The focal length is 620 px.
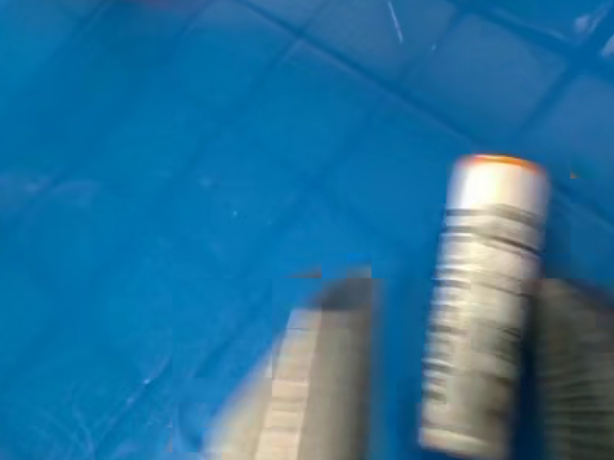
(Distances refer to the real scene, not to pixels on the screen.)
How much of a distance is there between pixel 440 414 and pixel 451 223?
0.107 ft

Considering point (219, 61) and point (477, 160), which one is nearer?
point (477, 160)

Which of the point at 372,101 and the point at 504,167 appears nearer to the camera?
the point at 504,167

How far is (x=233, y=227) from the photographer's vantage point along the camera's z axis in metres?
0.128

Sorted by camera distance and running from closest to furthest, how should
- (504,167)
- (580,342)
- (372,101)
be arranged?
(580,342)
(504,167)
(372,101)

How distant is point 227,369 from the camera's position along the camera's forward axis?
0.388ft

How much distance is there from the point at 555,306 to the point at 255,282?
0.061 metres

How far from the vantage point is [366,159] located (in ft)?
0.410

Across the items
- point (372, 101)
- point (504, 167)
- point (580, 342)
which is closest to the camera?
point (580, 342)

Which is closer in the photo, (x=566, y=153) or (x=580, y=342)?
(x=580, y=342)

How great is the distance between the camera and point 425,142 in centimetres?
12.2

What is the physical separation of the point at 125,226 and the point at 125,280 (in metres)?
0.012

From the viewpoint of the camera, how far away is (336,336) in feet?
0.253

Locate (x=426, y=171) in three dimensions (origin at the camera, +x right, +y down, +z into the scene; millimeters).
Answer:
(24, -11, 120)

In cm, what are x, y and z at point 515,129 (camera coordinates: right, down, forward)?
(4.1, -2.0, 11.7)

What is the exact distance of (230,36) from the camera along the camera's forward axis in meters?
0.147

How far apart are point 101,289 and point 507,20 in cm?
10.2

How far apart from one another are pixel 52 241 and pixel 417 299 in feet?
0.271

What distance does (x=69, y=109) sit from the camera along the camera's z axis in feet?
0.504

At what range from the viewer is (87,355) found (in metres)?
0.128

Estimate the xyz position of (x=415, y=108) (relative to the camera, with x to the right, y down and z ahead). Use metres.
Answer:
(0.022, -0.025, 0.125)

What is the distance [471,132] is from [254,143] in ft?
0.151

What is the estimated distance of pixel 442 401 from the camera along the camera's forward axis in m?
0.093
